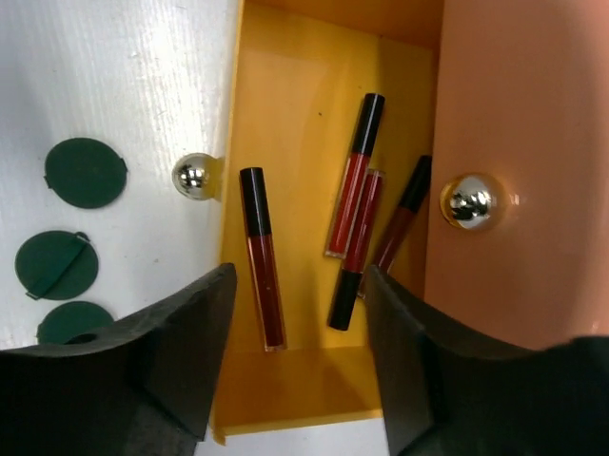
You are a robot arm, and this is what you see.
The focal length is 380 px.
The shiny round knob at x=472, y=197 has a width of 2cm.
